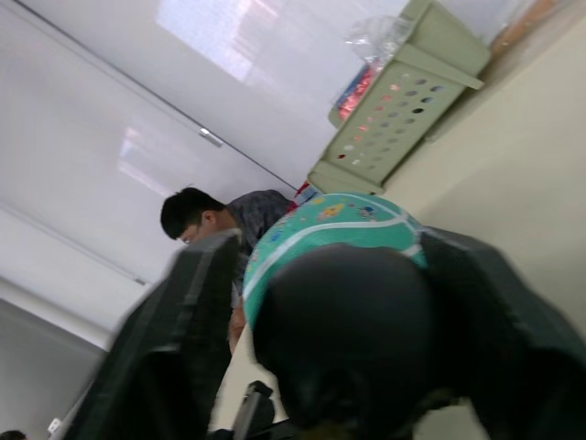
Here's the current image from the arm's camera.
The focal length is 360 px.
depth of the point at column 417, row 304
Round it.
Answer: 7 centimeters from the camera.
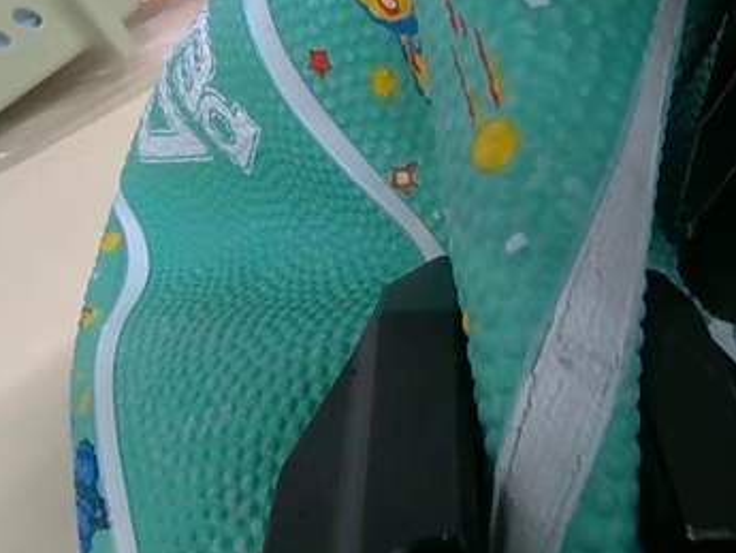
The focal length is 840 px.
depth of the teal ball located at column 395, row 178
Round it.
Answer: 11 centimeters from the camera.
